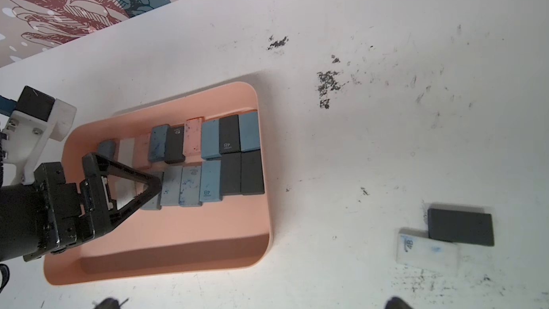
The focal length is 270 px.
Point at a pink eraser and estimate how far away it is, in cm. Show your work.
Pixel: (192, 138)
Endpoints: (191, 156), (194, 118)
Apparent span = √((194 - 191)² + (156 - 118)²) = 38 px
True span ≈ 4.6 cm
Distance = focal length · true span / apparent span = 270 · 4.6 / 38 = 32.7 cm
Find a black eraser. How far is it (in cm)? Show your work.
Pixel: (453, 226)
Endpoints: (459, 242), (462, 211)
Apparent span = √((462 - 459)² + (242 - 211)²) = 31 px
True span ≈ 2.5 cm
Distance = focal length · true span / apparent span = 270 · 2.5 / 31 = 21.8 cm
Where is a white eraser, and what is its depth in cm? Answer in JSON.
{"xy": [421, 252], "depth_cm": 23.0}
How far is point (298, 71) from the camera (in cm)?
33.2
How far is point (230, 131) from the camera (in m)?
0.319
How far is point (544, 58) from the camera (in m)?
0.255
